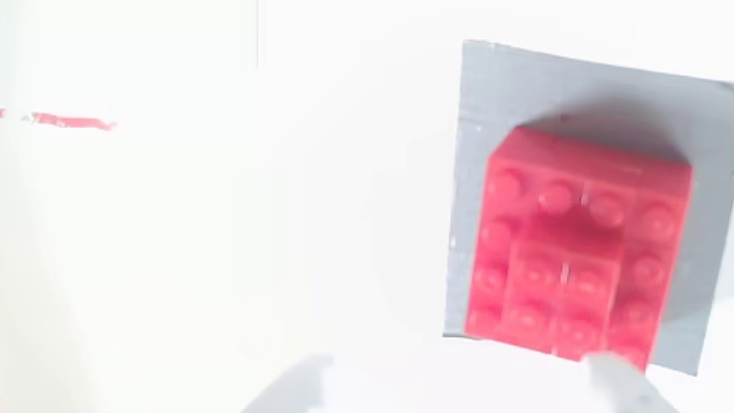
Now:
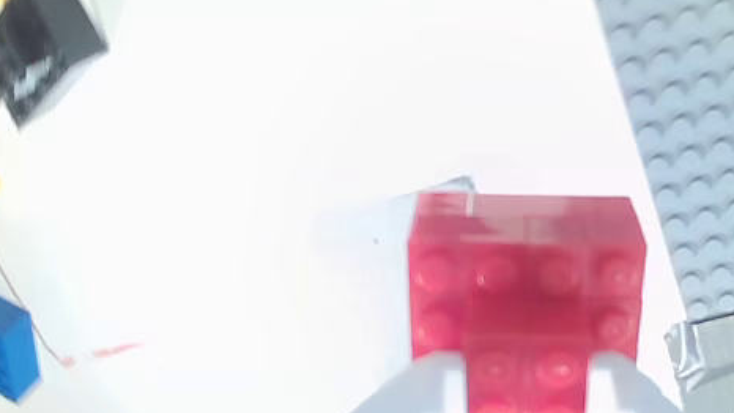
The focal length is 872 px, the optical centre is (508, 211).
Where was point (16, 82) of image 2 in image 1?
out of view
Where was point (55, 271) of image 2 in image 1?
out of view
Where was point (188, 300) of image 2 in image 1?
[211, 89]
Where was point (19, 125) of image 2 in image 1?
out of view
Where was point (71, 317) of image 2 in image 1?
[26, 54]
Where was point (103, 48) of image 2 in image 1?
out of view
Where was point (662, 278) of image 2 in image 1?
out of view
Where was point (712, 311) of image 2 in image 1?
out of view
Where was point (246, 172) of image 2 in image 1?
out of view
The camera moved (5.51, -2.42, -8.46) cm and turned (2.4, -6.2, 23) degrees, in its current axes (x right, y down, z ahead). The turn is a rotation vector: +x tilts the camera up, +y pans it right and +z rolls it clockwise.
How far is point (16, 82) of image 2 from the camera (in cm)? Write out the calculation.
Match in image 1: out of view, so can't triangulate
Depth ≈ 20.0 cm
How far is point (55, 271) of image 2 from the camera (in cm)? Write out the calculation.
Match in image 1: out of view, so can't triangulate
Depth ≈ 26.2 cm
